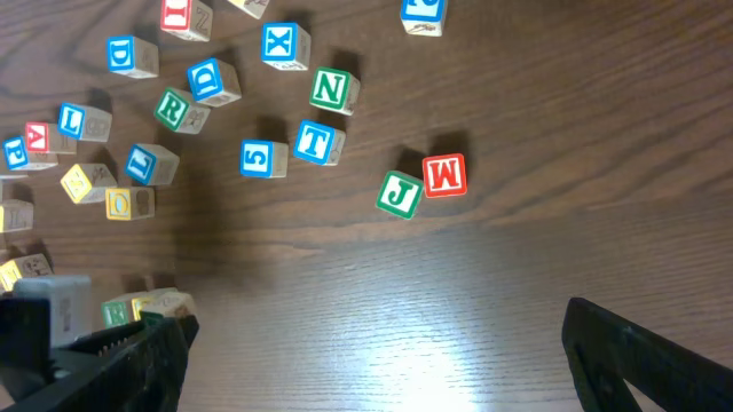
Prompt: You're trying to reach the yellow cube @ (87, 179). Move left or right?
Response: left

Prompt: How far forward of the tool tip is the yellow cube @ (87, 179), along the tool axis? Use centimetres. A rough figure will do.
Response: 27

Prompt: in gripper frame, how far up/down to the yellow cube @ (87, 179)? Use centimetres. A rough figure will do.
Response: down 6

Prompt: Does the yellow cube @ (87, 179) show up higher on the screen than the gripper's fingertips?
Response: yes

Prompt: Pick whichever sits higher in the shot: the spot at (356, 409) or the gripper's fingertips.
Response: the gripper's fingertips

